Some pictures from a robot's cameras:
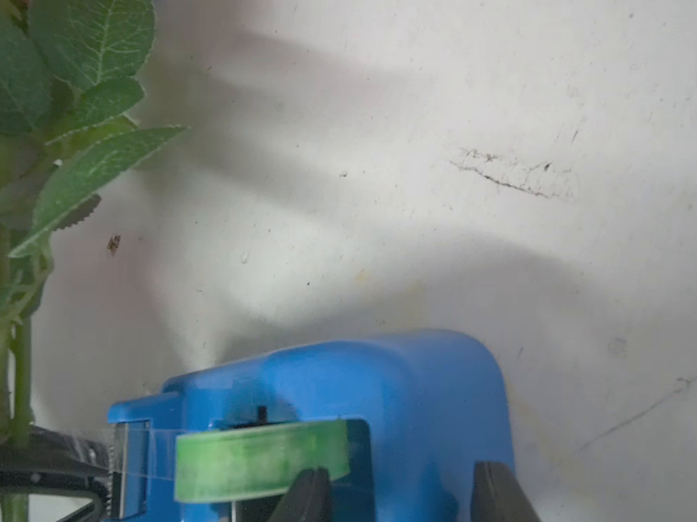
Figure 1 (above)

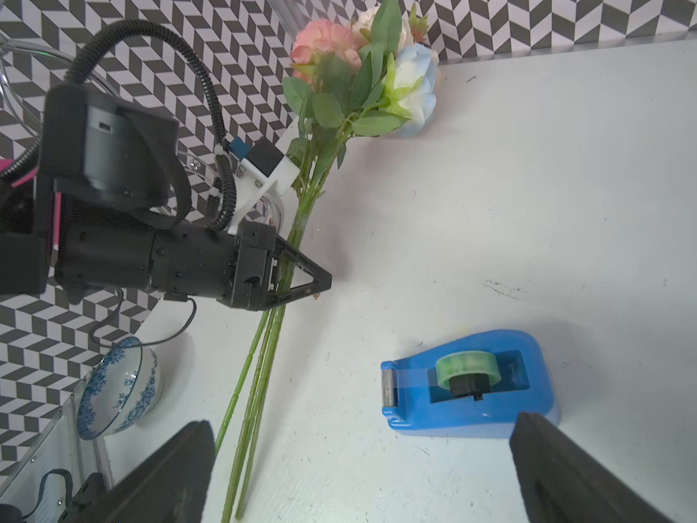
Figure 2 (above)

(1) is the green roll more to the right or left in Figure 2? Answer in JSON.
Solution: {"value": "right"}
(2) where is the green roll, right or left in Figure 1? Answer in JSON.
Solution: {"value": "left"}
